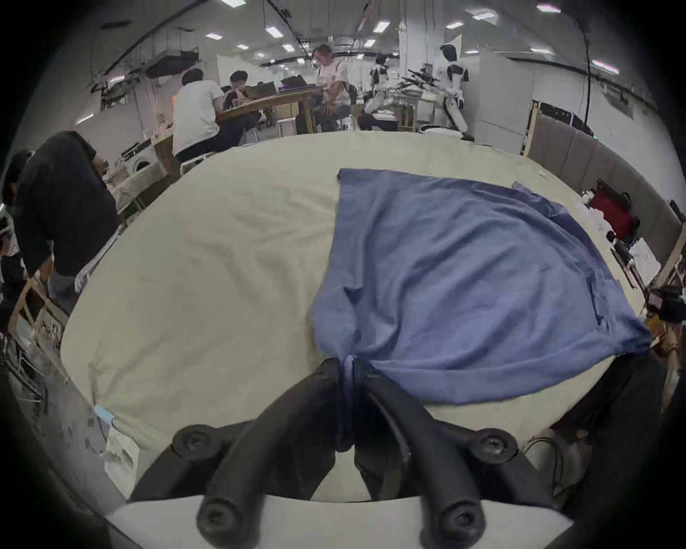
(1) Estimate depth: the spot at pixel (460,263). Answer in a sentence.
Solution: The camera's distance to the spot at pixel (460,263) comes out to 0.219 m.
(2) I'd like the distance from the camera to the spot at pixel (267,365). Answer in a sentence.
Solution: The spot at pixel (267,365) has a depth from the camera of 0.157 m.
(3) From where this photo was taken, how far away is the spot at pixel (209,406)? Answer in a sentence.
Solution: The spot at pixel (209,406) lies at roughly 0.128 m from the camera.
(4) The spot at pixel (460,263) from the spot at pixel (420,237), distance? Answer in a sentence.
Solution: The spot at pixel (420,237) lies at a distance from the spot at pixel (460,263) of about 0.064 m.
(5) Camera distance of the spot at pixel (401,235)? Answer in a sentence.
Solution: The distance from the camera to the spot at pixel (401,235) is 0.258 m.
